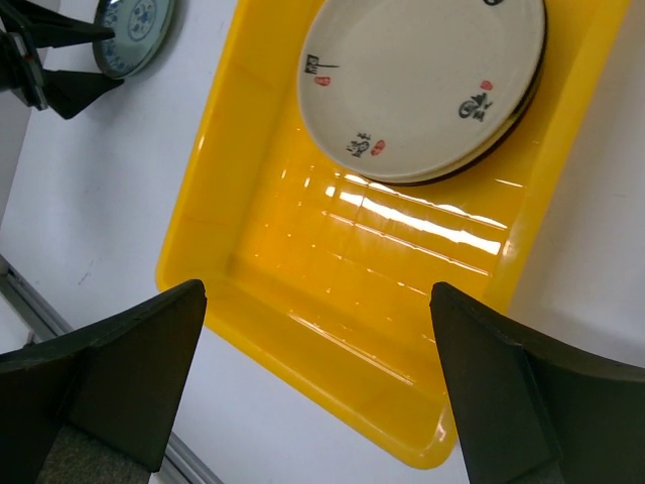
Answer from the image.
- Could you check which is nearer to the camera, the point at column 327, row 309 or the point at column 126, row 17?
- The point at column 327, row 309 is closest.
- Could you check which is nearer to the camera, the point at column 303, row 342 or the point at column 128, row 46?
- The point at column 303, row 342 is closest.
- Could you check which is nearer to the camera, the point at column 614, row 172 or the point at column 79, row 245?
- The point at column 614, row 172 is closest.
